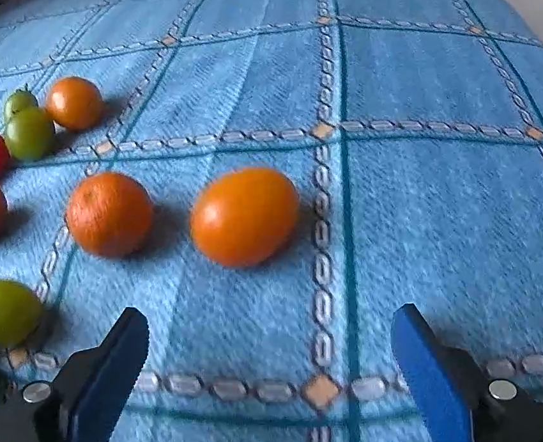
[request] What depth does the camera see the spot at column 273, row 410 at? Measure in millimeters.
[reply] Somewhere near 122 millimeters.
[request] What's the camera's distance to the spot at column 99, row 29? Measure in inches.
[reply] Its depth is about 12.9 inches.
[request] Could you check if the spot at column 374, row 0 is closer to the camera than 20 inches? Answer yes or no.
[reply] Yes.
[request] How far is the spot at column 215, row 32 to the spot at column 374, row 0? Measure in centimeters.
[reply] They're about 13.9 centimeters apart.
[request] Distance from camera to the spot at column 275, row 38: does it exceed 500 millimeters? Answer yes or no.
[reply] No.
